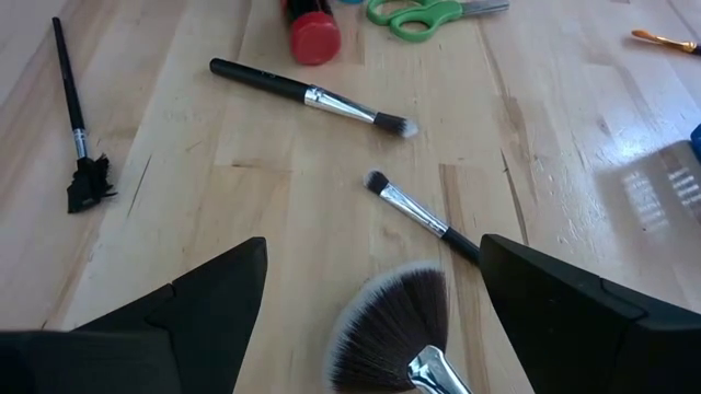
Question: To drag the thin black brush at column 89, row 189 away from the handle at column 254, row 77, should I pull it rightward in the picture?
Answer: no

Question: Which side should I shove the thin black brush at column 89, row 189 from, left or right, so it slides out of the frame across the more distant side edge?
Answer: left

